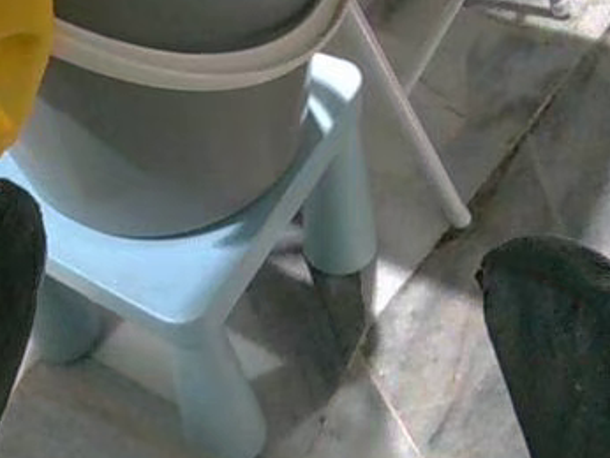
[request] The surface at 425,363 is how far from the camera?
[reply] About 78.5 cm.
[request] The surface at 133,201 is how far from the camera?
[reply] About 49.3 cm.
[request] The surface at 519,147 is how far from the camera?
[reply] About 94.3 cm.
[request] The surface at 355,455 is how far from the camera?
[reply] About 73.2 cm.
